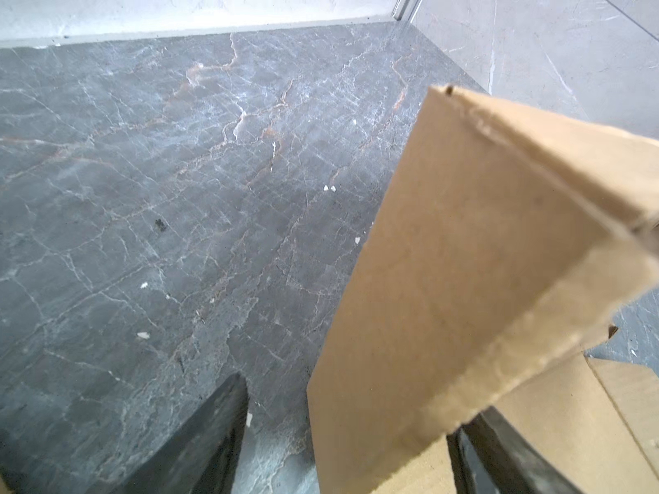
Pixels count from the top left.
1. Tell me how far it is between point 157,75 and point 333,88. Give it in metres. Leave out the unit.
0.181
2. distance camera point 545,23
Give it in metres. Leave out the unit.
0.453
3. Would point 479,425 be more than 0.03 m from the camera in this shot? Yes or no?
Yes
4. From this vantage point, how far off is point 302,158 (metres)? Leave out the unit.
0.255
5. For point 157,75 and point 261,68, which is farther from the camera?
point 261,68
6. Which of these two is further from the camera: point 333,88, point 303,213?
point 333,88
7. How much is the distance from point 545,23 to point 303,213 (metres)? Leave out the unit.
0.578
